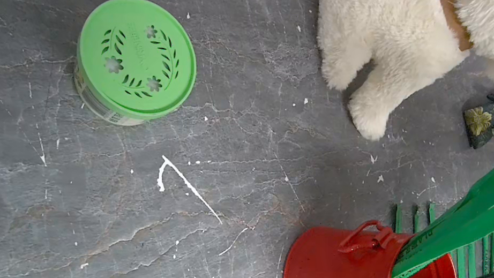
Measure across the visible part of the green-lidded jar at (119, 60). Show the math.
Physical size ≈ 6.8 cm
Edge pixels: (77, 57), (196, 66)
Apparent size = √((196 − 77)² + (66 − 57)²) = 119 px
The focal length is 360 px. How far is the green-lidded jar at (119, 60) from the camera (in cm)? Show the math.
Distance = focal length × physical size / apparent size = 360 × 6.8 / 119 = 20.6 cm
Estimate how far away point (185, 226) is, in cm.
27.5
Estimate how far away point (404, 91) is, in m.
0.35
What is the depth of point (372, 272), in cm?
24.9
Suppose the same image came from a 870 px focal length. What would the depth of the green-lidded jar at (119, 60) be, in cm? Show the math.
Distance = focal length × physical size / apparent size = 870 × 6.8 / 119 = 49.7 cm
